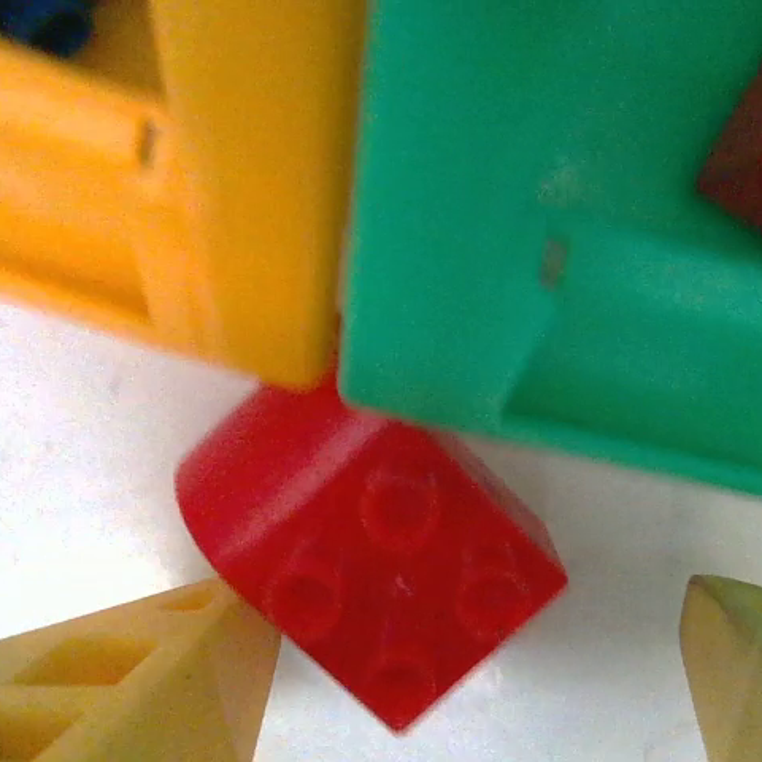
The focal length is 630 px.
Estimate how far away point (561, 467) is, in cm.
9.8
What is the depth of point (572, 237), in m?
0.042
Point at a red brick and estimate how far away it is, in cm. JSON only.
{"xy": [367, 556], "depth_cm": 7.6}
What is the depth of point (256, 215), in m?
0.042
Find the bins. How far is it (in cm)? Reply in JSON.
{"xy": [637, 367], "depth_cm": 5.2}
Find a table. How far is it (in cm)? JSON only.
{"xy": [65, 413], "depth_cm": 9.2}
